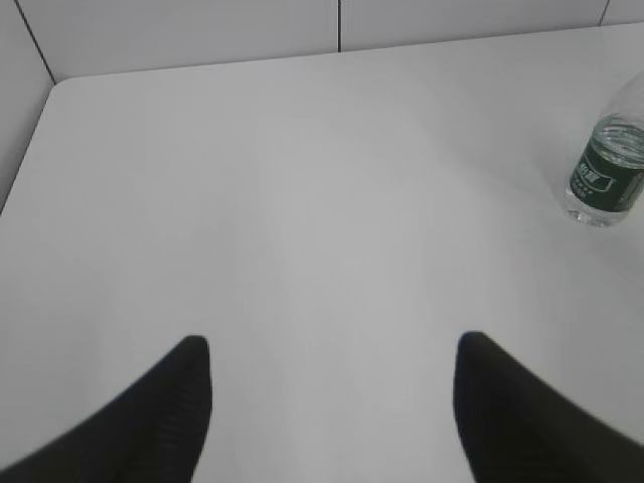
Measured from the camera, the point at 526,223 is 47.9cm away.
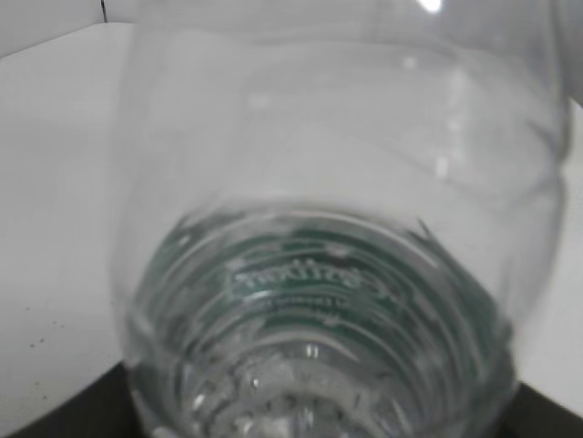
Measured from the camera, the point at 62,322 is 18.4cm away.
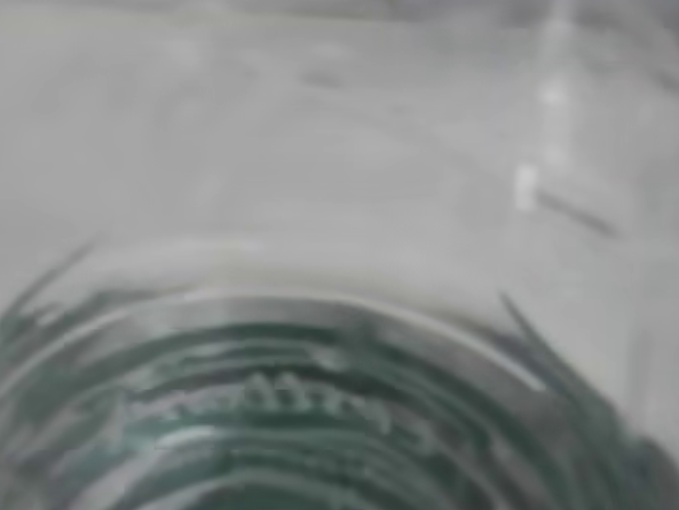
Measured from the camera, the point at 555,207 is 37.1cm away.
